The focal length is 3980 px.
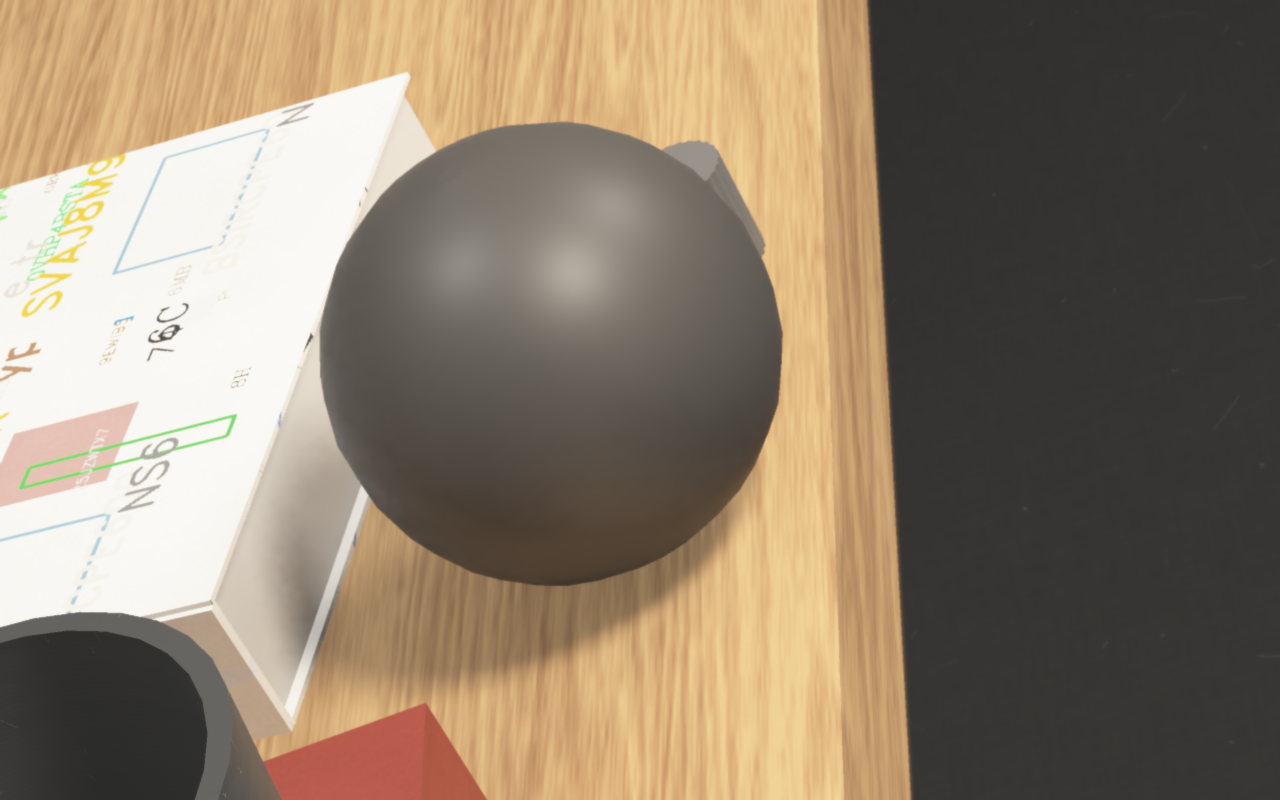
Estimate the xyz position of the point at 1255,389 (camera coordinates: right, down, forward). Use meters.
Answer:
(0.318, -0.005, 2.054)

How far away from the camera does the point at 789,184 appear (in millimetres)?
647

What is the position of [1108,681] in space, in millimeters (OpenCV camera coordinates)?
(227, 136, 1927)

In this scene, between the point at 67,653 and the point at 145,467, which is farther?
the point at 145,467

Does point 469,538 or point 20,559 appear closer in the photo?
point 469,538

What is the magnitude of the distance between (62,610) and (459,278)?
3.56 inches

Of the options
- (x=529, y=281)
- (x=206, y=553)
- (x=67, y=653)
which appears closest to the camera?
(x=67, y=653)

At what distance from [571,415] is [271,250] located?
0.396 feet

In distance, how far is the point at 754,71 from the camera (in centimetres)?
68.0

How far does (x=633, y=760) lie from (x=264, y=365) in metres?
0.107

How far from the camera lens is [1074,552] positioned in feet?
6.610

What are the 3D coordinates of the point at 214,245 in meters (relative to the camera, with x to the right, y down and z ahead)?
(-0.070, -0.026, 0.657)

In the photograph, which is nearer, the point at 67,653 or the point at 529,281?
the point at 67,653

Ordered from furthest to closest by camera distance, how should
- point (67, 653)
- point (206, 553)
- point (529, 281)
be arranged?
point (206, 553) > point (529, 281) > point (67, 653)

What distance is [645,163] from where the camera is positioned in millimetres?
559

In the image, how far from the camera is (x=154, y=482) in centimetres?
60.7

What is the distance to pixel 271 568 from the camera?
1.962ft

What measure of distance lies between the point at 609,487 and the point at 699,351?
0.074 ft

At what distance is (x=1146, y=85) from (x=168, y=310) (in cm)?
172.1

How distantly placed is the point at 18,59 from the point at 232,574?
25.4 cm

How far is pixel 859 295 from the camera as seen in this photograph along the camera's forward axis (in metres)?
0.644

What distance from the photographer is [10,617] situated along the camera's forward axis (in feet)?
1.952

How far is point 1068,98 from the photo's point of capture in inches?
92.29
